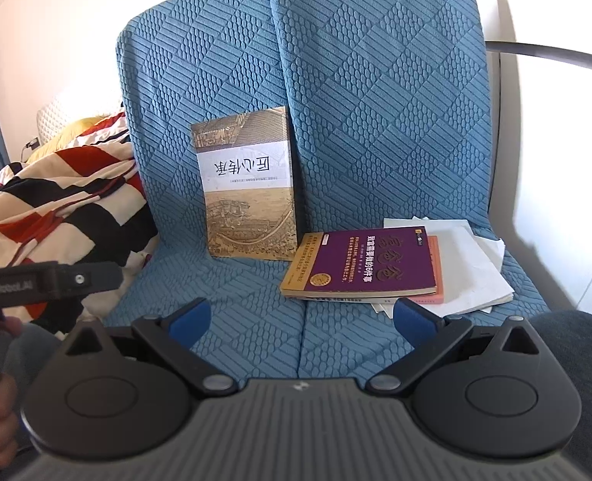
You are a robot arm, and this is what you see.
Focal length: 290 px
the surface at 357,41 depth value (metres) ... 0.360
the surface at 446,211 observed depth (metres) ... 0.467
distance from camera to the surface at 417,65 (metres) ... 0.361
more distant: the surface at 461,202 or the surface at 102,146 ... surface at 102,146
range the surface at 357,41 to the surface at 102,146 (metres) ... 0.636
